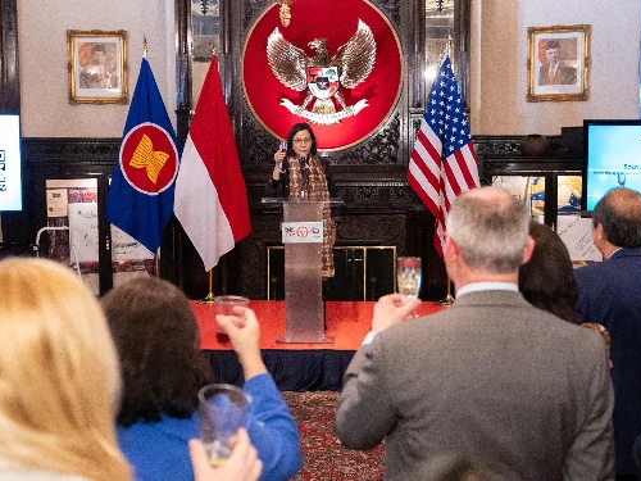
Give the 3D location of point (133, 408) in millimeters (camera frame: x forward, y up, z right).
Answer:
(1623, -322, -358)

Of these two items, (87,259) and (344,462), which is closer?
(344,462)

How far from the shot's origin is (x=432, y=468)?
752 millimetres

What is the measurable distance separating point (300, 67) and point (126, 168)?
94.0 inches

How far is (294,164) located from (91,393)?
15.2 feet

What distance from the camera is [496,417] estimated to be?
1.78 metres

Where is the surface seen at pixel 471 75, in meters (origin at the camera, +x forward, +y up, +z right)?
(8.04, 1.57, 1.43)

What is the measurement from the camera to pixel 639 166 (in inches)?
291

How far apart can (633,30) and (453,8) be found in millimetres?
1810

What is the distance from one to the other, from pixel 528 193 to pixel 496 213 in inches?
236

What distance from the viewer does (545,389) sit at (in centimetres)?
180

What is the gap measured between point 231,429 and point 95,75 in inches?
300

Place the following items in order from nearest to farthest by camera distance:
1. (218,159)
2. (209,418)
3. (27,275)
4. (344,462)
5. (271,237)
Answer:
(27,275) → (209,418) → (344,462) → (218,159) → (271,237)

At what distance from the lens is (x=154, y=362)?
64.6 inches

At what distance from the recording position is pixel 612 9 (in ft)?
26.7

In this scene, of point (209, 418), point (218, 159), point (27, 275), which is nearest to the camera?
point (27, 275)

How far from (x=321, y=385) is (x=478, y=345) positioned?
3149mm

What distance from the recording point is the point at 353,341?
5.02 meters

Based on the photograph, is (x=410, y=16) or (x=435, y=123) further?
(x=410, y=16)

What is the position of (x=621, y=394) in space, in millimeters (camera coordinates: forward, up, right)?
(3030, -551, 1078)

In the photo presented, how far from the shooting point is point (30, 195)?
26.4ft

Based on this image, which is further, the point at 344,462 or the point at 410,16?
the point at 410,16

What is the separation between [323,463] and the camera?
13.6 feet
